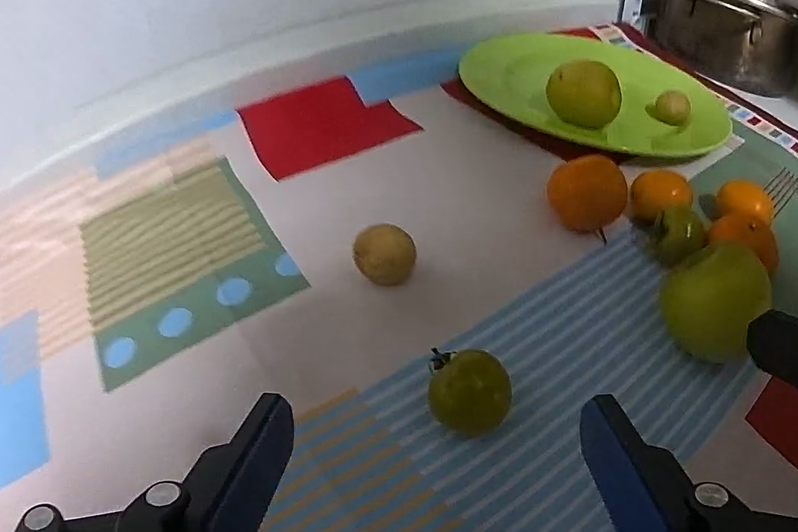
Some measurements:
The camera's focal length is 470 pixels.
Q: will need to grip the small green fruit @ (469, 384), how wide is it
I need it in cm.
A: 2.8 cm
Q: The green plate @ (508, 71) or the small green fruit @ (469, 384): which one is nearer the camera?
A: the small green fruit
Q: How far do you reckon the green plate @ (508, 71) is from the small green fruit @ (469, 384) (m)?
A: 0.292 m
